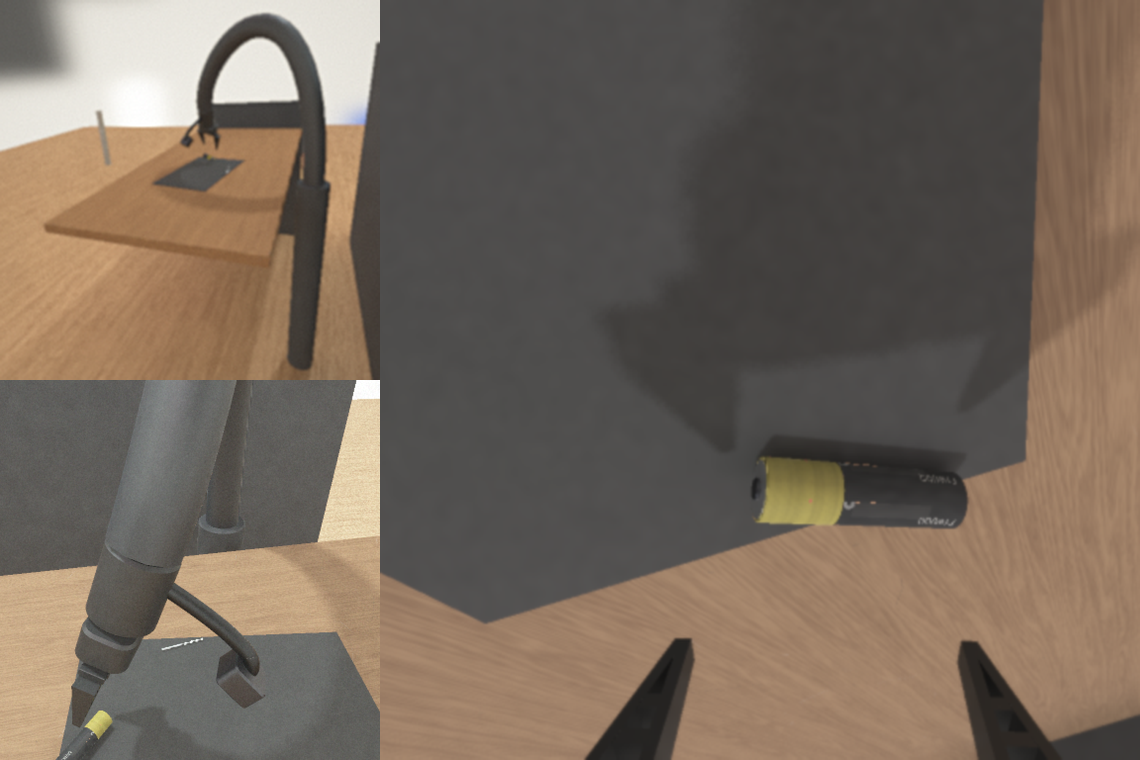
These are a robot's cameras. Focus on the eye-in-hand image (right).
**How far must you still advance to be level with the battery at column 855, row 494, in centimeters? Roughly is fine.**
The along-axis distance from the fingertips to the battery at column 855, row 494 works out to 4cm.

